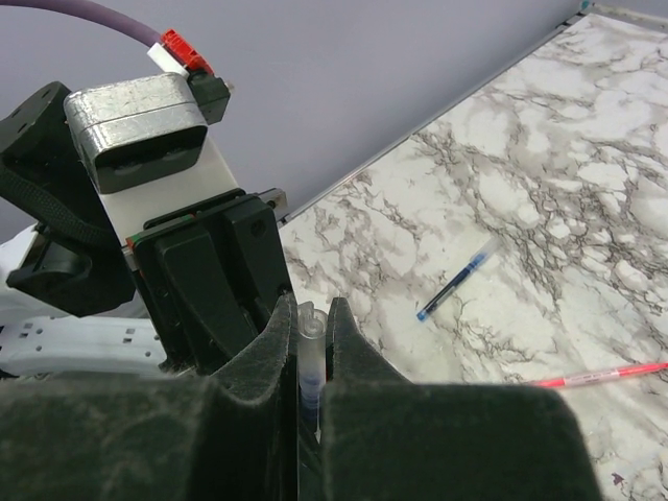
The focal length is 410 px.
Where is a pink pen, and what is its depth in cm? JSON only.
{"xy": [599, 376], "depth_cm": 38.8}
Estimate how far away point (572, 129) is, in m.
0.568
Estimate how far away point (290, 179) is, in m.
0.698
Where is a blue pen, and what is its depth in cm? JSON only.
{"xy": [487, 249], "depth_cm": 51.7}
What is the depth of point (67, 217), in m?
0.210
